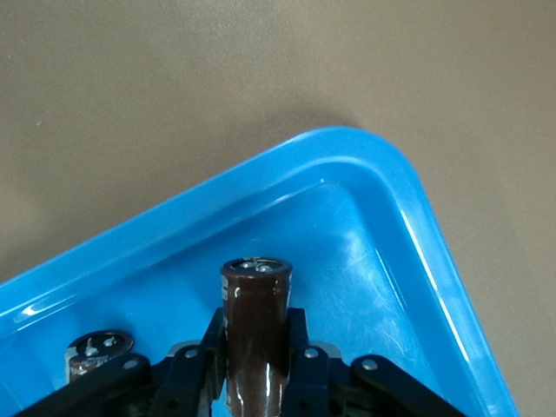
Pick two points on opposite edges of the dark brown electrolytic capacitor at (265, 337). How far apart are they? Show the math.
True size: about 2.3 cm
Endpoints: (227, 337), (287, 337)
Apparent size = 287 - 227 = 60 px
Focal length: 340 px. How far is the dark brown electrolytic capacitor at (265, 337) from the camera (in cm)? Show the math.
Distance from the camera = focal length * true size / apparent size = 340 * 2.3 / 60 = 13.0 cm
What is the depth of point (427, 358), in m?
0.17
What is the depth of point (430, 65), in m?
0.15
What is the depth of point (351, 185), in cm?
15.5
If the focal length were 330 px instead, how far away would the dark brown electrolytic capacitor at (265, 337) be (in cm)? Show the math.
Distance from the camera = focal length * true size / apparent size = 330 * 2.3 / 60 = 12.6 cm
